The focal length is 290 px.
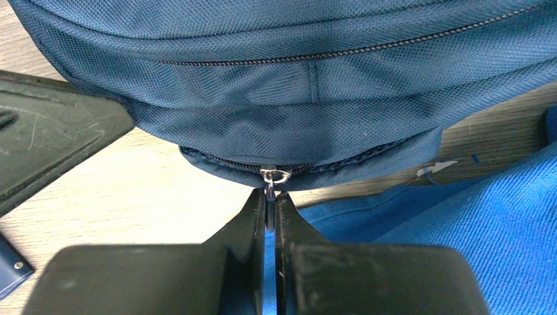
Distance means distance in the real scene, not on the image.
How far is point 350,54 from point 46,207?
1.067 feet

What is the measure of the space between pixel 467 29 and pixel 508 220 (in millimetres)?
88

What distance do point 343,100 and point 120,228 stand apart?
0.831ft

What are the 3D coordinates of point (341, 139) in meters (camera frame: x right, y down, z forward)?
(0.031, -0.010, 0.134)

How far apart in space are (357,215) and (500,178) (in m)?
0.10

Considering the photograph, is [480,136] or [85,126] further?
[480,136]

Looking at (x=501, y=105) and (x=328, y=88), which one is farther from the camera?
(x=501, y=105)

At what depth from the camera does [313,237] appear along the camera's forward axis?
84 millimetres

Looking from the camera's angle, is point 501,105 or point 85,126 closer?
point 85,126

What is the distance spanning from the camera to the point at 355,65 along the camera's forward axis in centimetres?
11.8

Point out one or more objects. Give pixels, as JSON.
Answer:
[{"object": "bag", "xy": [289, 79]}]

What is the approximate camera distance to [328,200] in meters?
0.23

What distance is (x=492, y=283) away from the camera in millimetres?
118

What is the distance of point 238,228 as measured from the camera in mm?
92

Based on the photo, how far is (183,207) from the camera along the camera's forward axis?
0.26 meters

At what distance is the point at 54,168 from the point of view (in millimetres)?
102

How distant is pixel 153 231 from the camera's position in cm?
27.1

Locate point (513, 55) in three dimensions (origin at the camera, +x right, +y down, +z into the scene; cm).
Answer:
(9.8, -4.3, 11.5)
